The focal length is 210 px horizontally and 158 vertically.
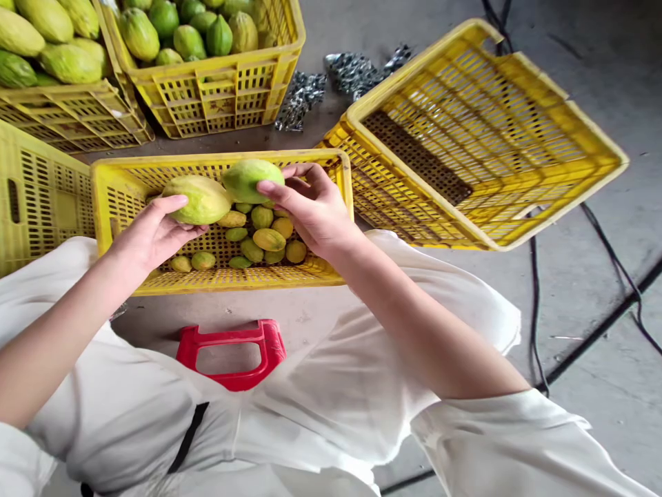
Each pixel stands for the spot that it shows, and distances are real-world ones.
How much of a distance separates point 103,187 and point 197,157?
0.203m

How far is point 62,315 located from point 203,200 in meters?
0.198

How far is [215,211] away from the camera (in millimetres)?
192

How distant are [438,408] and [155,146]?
865 millimetres

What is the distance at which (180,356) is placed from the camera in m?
0.447

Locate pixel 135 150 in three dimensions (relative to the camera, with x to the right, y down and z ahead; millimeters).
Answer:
(-549, -399, 474)

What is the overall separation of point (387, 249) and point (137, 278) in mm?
404

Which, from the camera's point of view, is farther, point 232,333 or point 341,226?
point 232,333

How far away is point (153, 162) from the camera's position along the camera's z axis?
1.002 ft

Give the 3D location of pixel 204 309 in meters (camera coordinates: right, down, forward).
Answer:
(-0.374, 0.260, 0.586)

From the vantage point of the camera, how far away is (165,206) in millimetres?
150

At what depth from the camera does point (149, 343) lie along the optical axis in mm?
536

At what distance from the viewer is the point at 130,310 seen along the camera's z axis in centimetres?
50.1

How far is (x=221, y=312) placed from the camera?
0.609 meters

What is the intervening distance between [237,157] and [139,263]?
0.322m

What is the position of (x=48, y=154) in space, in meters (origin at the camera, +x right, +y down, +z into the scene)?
(-0.589, -0.284, 0.272)

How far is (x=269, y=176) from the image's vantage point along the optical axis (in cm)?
18.6

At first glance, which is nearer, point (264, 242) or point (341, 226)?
point (341, 226)

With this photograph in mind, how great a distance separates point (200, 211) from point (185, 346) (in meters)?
0.572

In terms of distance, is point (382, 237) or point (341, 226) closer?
point (341, 226)

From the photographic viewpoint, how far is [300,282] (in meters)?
0.431
